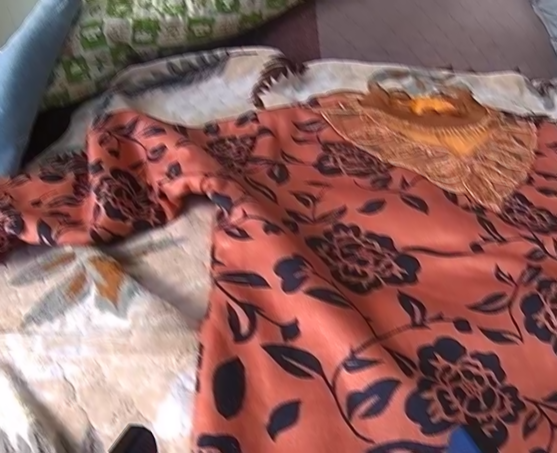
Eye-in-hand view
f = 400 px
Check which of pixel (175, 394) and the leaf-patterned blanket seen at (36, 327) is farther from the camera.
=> The leaf-patterned blanket seen at (36, 327).
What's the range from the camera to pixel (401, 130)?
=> 490 millimeters.
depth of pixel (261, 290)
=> 287 millimeters.
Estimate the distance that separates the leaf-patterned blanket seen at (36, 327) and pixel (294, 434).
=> 259 millimeters.
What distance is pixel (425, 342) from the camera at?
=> 262 millimeters.
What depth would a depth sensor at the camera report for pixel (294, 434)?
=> 213 millimeters.
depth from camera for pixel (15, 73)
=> 505 millimeters.
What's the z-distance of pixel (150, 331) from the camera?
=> 281 millimeters.
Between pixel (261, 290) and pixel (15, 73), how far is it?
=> 543 millimeters.
